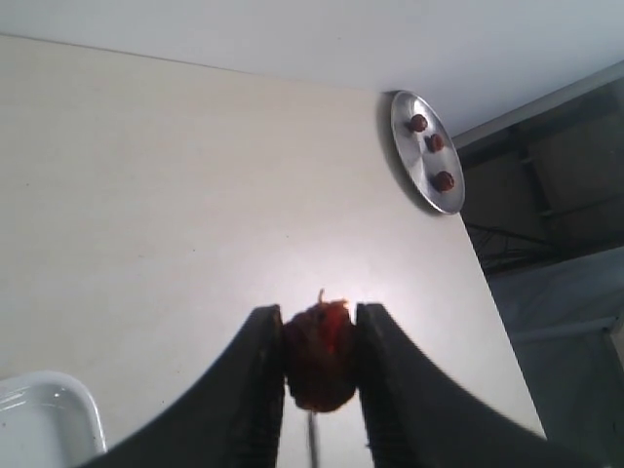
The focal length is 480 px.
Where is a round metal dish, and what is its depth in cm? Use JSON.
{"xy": [421, 163], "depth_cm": 73.1}
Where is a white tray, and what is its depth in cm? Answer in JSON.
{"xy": [51, 426], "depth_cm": 25.7}
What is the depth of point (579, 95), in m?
1.18
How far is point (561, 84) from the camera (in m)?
1.16
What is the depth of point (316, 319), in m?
0.12
